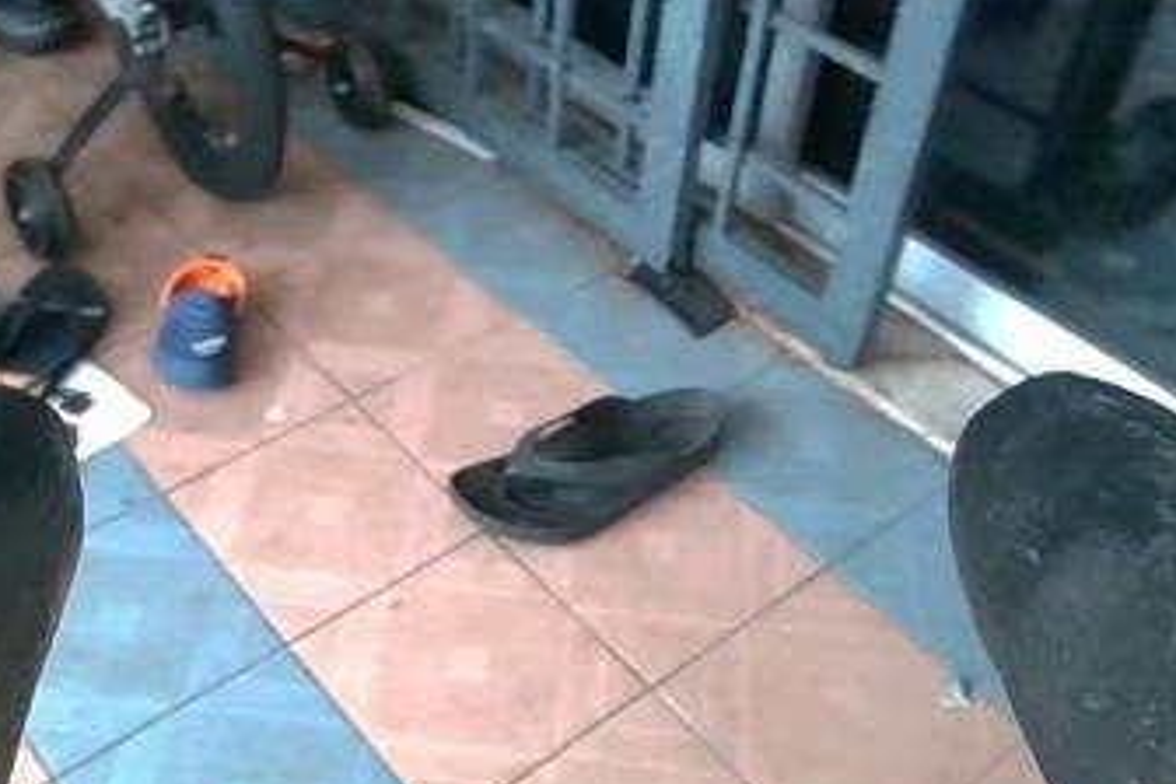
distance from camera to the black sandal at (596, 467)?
1184 mm.
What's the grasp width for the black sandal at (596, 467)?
99 mm.
